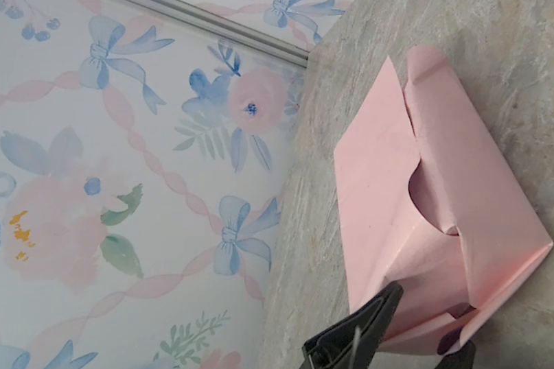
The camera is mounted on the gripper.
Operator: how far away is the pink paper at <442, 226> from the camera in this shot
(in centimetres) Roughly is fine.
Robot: 28 centimetres
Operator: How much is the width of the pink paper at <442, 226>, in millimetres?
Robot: 147 millimetres
